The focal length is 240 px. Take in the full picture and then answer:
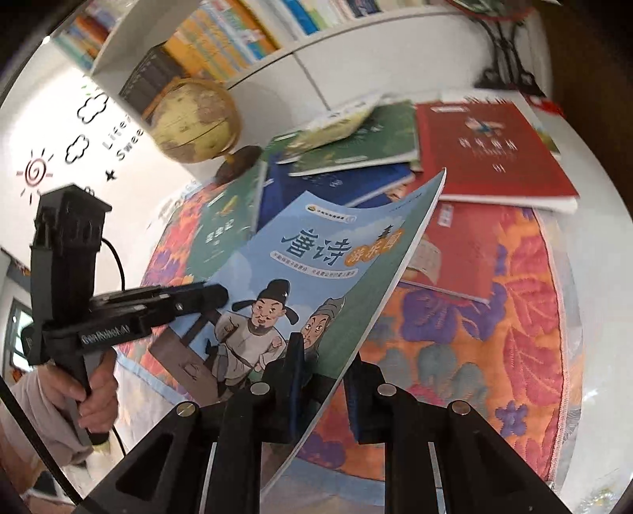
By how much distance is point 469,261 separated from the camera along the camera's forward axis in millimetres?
171

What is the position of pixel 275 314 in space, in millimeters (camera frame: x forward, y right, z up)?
(195, -35, -29)

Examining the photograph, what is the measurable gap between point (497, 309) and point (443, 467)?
0.14 meters

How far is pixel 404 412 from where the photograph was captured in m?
0.07

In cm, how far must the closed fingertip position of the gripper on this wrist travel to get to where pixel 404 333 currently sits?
7.8

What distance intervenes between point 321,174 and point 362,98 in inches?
10.84

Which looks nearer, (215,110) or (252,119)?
(215,110)

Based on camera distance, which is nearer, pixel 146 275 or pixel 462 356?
pixel 462 356

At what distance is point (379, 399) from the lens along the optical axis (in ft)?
0.25

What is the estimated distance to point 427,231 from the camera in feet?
0.66

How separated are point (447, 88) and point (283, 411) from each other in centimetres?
54.9

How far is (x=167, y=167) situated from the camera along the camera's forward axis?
150.7cm

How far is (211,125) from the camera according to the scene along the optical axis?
0.34m

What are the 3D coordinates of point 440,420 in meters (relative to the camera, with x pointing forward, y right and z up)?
(0.065, 0.042, -0.048)

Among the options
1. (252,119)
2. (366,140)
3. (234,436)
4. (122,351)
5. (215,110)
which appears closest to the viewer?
(234,436)

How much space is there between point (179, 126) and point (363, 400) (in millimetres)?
474

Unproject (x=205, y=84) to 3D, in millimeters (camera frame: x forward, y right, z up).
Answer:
(298, -204, 351)

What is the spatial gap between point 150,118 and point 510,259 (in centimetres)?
80.1

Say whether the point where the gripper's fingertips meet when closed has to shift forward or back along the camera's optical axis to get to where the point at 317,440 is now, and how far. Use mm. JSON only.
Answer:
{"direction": "forward", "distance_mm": 35}

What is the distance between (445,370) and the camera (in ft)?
0.48

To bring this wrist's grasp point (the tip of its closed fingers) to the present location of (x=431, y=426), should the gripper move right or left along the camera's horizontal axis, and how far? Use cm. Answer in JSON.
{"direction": "right", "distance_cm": 3.7}

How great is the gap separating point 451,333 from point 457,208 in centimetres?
11.7

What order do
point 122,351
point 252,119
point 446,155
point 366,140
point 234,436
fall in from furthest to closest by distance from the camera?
point 252,119 > point 122,351 > point 366,140 > point 446,155 > point 234,436

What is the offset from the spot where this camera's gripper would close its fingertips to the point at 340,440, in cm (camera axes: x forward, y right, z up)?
(2.7, 1.6, -8.7)

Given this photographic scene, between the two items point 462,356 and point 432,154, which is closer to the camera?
point 462,356

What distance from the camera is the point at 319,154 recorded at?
30.6 cm

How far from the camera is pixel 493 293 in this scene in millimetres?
151
